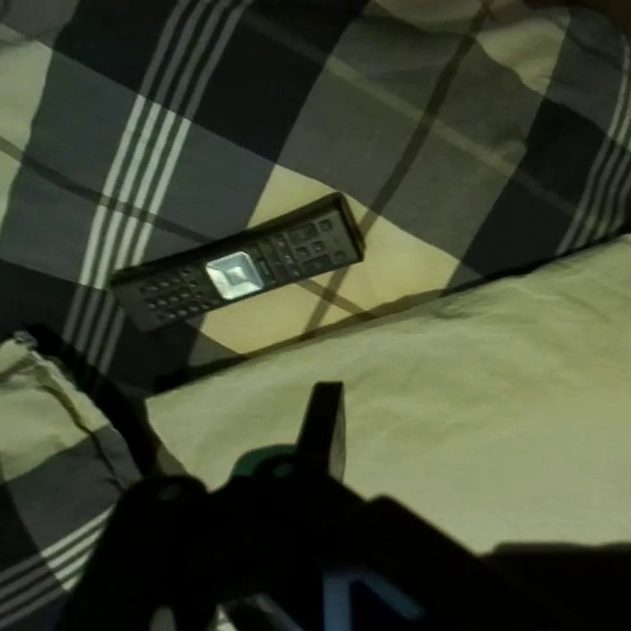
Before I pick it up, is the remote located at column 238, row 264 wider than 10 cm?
no

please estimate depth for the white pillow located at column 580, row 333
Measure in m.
Roughly 0.469 m.

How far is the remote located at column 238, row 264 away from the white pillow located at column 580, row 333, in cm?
That's roughly 25.5 cm.

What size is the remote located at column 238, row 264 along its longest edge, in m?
Somewhere around 0.189 m.

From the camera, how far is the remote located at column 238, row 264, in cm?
Close to 47.0 cm.

